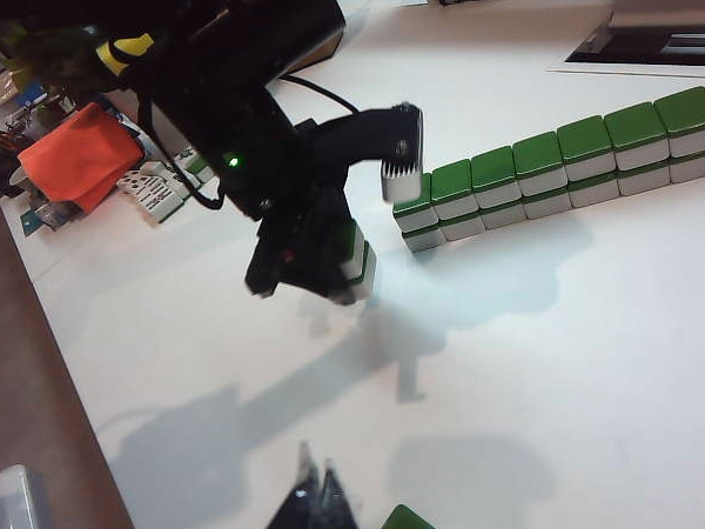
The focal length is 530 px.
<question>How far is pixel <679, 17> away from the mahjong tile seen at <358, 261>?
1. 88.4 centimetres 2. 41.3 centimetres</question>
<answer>2</answer>
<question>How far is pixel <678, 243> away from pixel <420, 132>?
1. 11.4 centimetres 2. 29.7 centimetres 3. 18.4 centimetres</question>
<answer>3</answer>
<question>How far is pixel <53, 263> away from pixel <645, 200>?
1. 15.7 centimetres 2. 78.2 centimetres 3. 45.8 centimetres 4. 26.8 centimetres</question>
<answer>2</answer>
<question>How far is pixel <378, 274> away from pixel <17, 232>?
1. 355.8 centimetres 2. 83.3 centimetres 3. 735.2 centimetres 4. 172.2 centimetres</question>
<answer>2</answer>
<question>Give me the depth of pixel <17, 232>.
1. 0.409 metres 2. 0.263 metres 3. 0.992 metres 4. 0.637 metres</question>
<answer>3</answer>
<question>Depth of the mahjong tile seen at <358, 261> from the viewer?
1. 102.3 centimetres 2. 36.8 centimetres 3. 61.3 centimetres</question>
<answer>2</answer>
